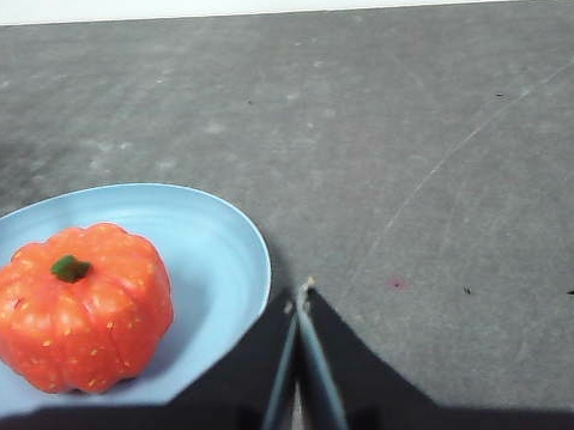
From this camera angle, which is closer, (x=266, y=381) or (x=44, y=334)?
(x=266, y=381)

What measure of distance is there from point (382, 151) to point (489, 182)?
0.083 meters

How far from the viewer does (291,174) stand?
39.8 cm

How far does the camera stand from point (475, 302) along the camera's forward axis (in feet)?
0.923

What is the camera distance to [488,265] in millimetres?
302

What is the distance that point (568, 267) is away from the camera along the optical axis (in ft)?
0.966

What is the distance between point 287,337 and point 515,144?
0.352m

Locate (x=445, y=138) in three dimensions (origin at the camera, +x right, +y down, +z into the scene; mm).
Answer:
(124, -60, 418)

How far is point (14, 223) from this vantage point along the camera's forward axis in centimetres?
34.4

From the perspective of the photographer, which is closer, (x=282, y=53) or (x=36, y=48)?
(x=282, y=53)

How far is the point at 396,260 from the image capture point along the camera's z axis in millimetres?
313

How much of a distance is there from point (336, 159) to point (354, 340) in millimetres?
314

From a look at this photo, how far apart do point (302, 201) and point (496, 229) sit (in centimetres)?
12.5

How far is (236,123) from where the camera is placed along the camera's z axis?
47.2 centimetres

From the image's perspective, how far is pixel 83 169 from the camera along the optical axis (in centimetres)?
43.2

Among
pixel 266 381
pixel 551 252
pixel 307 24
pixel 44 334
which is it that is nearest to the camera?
pixel 266 381

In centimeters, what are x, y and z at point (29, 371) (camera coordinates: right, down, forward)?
(-11.0, 6.7, 23.8)
